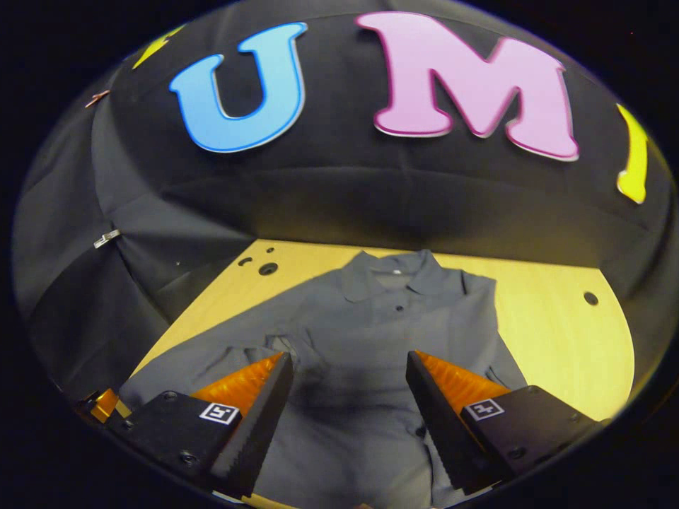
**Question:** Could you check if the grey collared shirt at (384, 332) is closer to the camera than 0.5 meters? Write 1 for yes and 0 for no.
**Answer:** 1

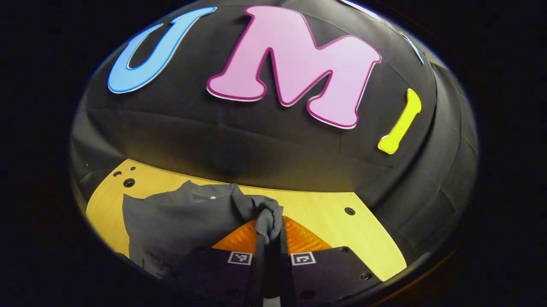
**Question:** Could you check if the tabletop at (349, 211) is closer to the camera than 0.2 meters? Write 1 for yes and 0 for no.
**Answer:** 0

